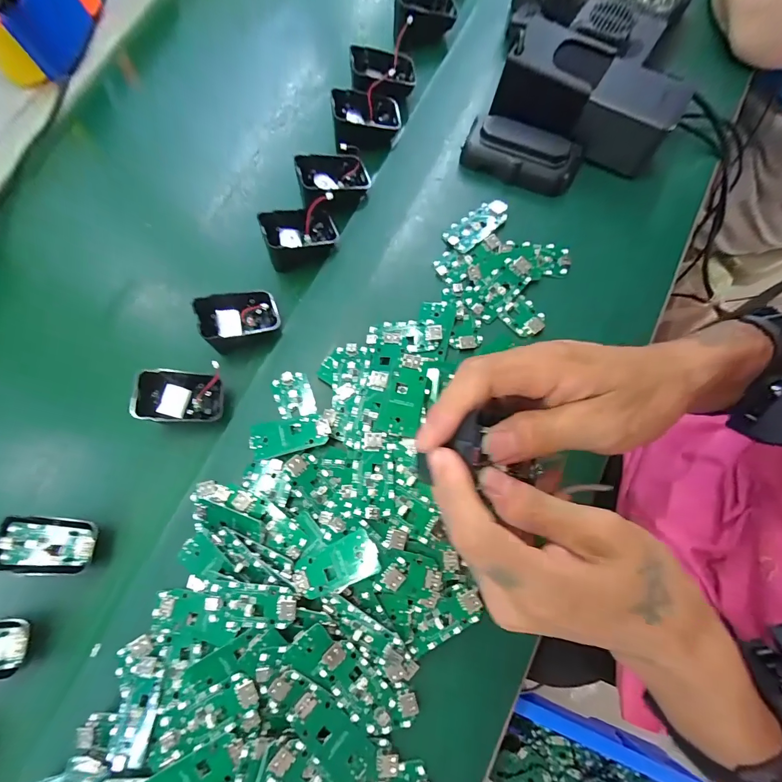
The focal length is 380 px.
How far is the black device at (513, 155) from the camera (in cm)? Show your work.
Opposite edges: (466, 137), (576, 173)
Physical size ~ 11.0 cm
Apparent size = sqrt((576 - 466)**2 + (173 - 137)**2) = 116 px
Distance = focal length * physical size / apparent size = 380 * 11.0 / 116 = 36.0 cm
